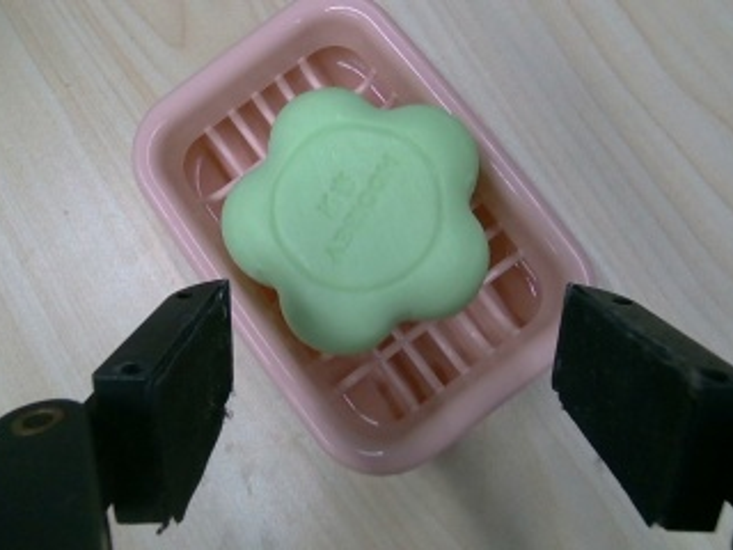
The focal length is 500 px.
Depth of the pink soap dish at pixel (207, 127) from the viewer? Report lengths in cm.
14.7 centimeters

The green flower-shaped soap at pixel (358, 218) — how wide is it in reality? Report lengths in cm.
5.8 centimeters

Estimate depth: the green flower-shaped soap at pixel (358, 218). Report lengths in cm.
11.1 centimeters

